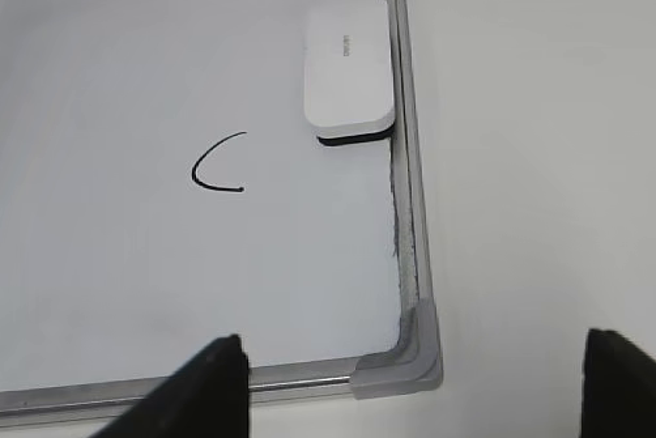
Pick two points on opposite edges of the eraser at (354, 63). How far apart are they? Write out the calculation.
Actual size ≈ 6.2 cm
Endpoints: (303, 67), (391, 61)
Apparent size = sqrt((391 - 303)^2 + (67 - 61)^2) = 88 px
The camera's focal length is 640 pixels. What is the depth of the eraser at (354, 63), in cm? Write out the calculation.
Depth = focal length * actual size / apparent size = 640 * 6.2 / 88 = 45.1 cm
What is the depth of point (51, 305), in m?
0.38
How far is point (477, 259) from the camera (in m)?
0.37
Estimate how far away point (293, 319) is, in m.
0.35
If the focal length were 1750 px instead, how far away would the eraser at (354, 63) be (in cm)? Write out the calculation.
Depth = focal length * actual size / apparent size = 1750 * 6.2 / 88 = 123.3 cm
